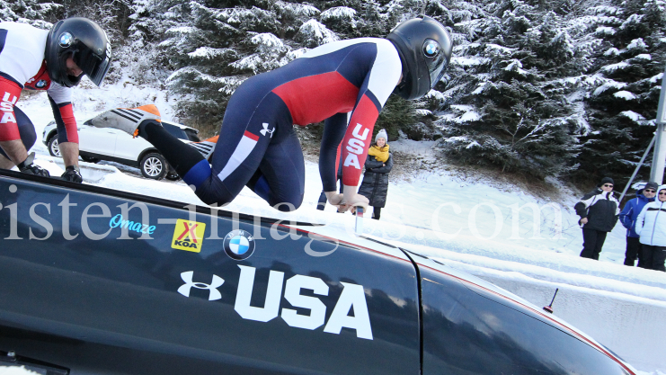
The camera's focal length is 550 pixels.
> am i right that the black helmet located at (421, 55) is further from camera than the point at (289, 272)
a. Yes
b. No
a
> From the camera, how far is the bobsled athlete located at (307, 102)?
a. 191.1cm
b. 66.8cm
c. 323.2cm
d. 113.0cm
a
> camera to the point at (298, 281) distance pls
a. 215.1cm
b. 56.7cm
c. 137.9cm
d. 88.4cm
c
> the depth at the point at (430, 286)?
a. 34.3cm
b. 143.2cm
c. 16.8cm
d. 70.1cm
b
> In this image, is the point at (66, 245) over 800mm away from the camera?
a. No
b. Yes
b
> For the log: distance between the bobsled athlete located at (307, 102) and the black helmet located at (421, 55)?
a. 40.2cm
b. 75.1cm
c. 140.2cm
a
